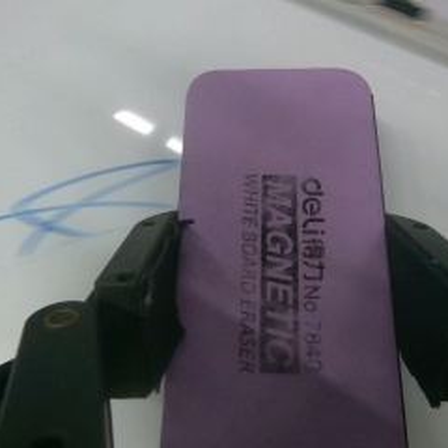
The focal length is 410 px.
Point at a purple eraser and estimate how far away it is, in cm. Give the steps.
Location: (284, 381)
Edges: (180, 258), (385, 258)
Span in the image = 385 - 180 = 205 px
True span ~ 4.3 cm
Distance from the camera = focal length * true span / span in the image = 410 * 4.3 / 205 = 8.6 cm
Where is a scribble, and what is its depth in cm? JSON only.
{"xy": [25, 213], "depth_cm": 12.9}
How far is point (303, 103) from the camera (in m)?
0.093
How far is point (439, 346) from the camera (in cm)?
7.1
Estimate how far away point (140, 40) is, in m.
0.149
